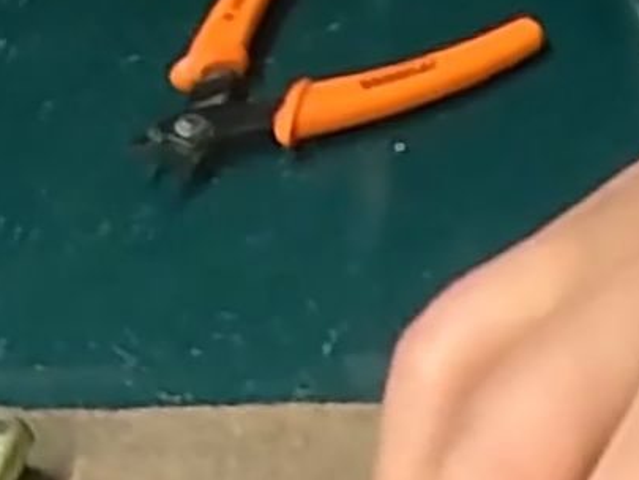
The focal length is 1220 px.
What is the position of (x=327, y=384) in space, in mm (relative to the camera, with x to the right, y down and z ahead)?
(2, 32, 272)

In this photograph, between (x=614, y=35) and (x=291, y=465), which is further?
(x=614, y=35)

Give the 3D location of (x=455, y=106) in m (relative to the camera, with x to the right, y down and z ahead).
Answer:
(0.038, -0.037, 0.341)

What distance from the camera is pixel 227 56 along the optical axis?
345 millimetres

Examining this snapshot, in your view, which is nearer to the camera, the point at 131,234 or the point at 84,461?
the point at 84,461

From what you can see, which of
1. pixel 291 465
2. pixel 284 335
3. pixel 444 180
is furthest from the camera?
pixel 444 180

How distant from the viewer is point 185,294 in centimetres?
29.2

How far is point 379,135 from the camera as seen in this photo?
332 mm

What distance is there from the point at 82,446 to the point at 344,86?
126 millimetres

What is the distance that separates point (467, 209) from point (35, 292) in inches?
4.33

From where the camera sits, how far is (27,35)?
37.9cm

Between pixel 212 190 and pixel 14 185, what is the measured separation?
2.11 inches

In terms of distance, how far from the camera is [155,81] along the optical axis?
1.158ft

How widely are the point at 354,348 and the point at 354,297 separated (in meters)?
0.016

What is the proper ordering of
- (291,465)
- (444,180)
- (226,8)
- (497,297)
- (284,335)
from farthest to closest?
(226,8) → (444,180) → (284,335) → (291,465) → (497,297)

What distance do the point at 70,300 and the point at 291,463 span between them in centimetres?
7.3

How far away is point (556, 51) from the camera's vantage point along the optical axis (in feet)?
1.172

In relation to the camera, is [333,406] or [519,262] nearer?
[519,262]

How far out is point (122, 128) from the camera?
0.342 metres

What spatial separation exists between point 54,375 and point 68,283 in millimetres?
29

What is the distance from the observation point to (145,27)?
1.220ft

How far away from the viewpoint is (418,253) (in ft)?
0.974

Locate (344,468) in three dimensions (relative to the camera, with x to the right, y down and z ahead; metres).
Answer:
(0.005, 0.047, 0.252)
